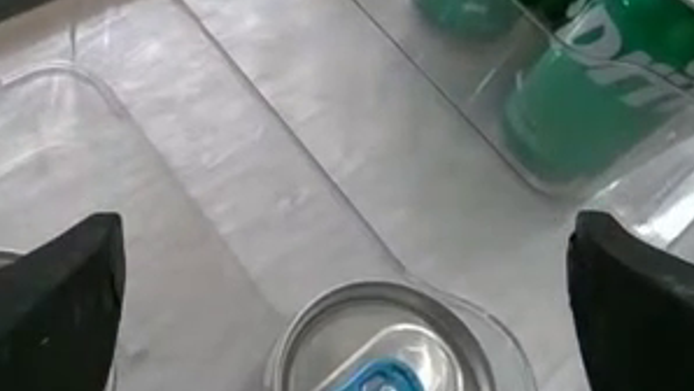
- How far do you reckon the spot at (350,268) is from the spot at (543,24)?
Options: 0.228 m | 0.106 m | 0.156 m | 0.335 m
- 0.156 m
- How far do you reckon the spot at (681,368) is from the spot at (82,347)?
Options: 0.154 m | 0.066 m | 0.235 m | 0.101 m
- 0.066 m
- How far do you reckon the spot at (425,108) is from the spot at (22,133)?
Options: 0.500 m | 0.799 m | 0.313 m | 0.196 m
- 0.196 m
- Which of the spot at (543,24) and the spot at (606,343) is at the front, depth-wise?
Options: the spot at (543,24) | the spot at (606,343)
- the spot at (606,343)
